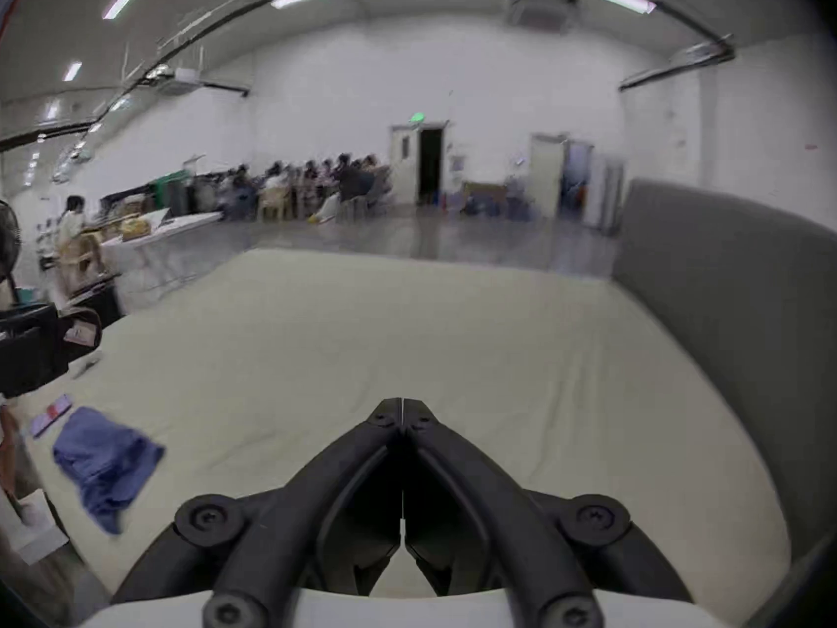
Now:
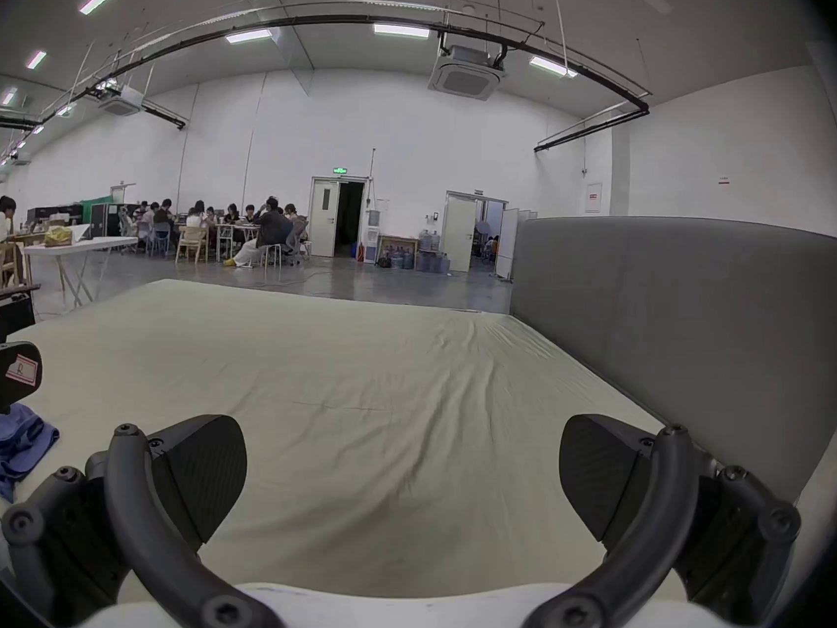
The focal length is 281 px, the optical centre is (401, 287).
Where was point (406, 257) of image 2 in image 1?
[492, 204]
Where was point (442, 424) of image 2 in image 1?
[558, 421]
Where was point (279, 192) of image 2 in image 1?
[354, 147]
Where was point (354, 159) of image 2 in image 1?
[430, 105]
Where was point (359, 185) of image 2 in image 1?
[438, 131]
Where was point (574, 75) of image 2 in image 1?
[653, 11]
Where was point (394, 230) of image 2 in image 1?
[478, 176]
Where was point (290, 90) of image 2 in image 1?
[352, 43]
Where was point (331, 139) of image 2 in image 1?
[403, 86]
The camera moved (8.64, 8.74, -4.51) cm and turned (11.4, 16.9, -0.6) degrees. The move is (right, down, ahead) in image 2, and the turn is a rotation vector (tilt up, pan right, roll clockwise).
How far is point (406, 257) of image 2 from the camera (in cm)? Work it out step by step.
In image 1: (492, 204)
Lens distortion: small
Without the rotation = (492, 204) rotated by (-11.4, -16.9, 0.6) degrees = (405, 265)
Parallax in y = 265 - 257 = 8 px, too small to triangulate
Estimated depth ≈ 671.0 cm
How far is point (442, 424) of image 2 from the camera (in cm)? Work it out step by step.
In image 1: (558, 421)
Lens distortion: too large to triangulate
Estimated depth ≈ 50.7 cm
